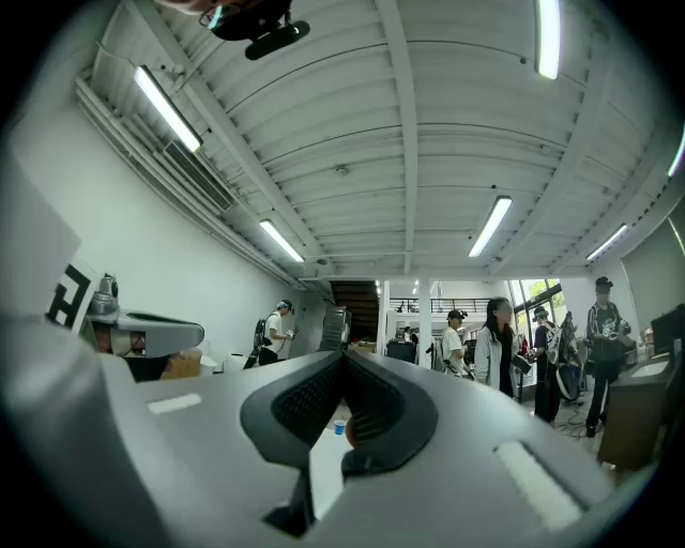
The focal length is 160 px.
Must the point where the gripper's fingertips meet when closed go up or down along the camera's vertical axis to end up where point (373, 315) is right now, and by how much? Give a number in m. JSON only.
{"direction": "down", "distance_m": 1.223}

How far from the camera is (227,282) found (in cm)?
279.2

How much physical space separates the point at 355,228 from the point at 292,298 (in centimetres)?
321.7

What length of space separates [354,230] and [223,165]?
2104mm

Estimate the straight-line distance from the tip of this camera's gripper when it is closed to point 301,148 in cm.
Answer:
190.4

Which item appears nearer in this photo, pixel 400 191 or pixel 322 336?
pixel 400 191

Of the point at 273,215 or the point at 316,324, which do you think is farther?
the point at 316,324

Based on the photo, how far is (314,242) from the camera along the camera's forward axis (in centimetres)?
282.9

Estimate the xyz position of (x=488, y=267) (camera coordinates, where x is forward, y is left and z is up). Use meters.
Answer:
(2.779, -3.075, 0.079)

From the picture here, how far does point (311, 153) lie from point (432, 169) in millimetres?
1278

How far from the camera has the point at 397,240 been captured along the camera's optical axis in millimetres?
2615

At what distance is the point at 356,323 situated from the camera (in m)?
4.53

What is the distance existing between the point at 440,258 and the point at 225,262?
4.22m

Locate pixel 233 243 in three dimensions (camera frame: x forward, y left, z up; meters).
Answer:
(2.611, 2.037, 0.502)

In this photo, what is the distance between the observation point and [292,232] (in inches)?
109.08

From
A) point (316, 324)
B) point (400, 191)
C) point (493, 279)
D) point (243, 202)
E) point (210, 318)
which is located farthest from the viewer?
point (316, 324)

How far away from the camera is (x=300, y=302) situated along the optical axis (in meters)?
5.06

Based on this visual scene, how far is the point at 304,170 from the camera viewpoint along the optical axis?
65.07 inches

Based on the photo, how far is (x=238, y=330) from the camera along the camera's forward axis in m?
2.92

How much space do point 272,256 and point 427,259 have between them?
11.307ft

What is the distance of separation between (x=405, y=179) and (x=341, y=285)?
311.4cm

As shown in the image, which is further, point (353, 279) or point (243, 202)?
point (353, 279)

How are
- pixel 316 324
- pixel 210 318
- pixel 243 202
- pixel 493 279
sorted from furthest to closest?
pixel 316 324 > pixel 493 279 > pixel 210 318 > pixel 243 202

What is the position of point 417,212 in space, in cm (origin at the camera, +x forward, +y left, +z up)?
(199.4, -98.5, 78.5)

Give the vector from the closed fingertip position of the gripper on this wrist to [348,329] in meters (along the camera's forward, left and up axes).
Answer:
(3.597, -0.095, -1.335)

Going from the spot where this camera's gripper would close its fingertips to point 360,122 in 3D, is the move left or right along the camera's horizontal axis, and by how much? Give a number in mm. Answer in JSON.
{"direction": "right", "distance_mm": 144}

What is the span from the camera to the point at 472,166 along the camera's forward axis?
123.6 centimetres
